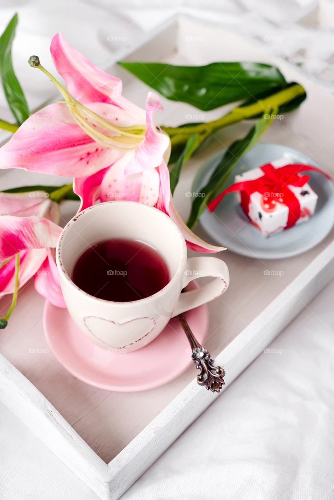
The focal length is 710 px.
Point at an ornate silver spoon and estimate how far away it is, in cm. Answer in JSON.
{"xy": [203, 361], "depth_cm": 53.0}
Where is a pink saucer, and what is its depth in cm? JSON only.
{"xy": [127, 363], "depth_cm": 54.8}
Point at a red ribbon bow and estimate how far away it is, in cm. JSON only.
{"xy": [273, 188], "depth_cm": 65.7}
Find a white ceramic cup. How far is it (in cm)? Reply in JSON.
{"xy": [149, 308], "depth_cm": 49.1}
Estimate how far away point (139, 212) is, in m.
0.54
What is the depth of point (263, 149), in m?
0.71
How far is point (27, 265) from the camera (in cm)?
55.8
